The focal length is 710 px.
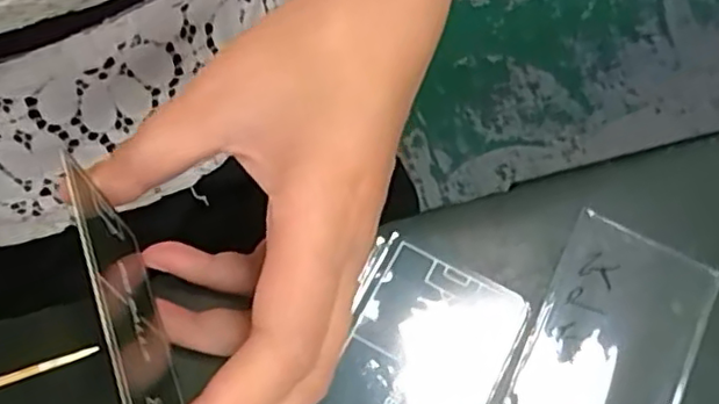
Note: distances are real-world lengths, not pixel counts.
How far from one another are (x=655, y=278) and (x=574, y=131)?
0.909 m

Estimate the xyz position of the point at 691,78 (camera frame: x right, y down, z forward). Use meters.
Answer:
(0.558, -0.207, 1.195)

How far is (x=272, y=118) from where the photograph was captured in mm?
207

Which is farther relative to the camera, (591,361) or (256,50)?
(591,361)

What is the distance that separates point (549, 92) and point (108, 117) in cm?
93.0

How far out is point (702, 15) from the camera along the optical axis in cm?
125.3

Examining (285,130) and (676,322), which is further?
(676,322)

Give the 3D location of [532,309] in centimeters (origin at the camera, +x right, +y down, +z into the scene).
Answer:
(6.3, 3.9, 25.7)

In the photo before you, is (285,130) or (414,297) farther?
(414,297)

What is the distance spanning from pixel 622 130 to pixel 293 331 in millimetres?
1048

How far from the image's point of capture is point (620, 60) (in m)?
1.188

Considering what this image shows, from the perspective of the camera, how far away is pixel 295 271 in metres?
0.184

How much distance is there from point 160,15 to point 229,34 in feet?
0.108

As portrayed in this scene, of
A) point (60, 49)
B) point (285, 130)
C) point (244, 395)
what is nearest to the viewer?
point (244, 395)

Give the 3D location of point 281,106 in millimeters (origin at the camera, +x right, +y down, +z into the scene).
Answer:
(-22, -27, 207)

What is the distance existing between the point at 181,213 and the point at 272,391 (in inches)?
9.18

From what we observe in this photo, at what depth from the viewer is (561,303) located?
259mm

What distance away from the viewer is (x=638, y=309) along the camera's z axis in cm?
25.8

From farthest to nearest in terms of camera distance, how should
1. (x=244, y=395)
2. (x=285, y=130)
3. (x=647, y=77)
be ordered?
(x=647, y=77), (x=285, y=130), (x=244, y=395)

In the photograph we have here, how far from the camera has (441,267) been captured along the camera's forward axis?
0.848 ft

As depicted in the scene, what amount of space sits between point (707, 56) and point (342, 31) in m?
1.203

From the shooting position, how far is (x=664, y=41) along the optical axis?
1.218 meters

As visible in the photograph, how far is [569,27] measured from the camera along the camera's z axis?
1.205m
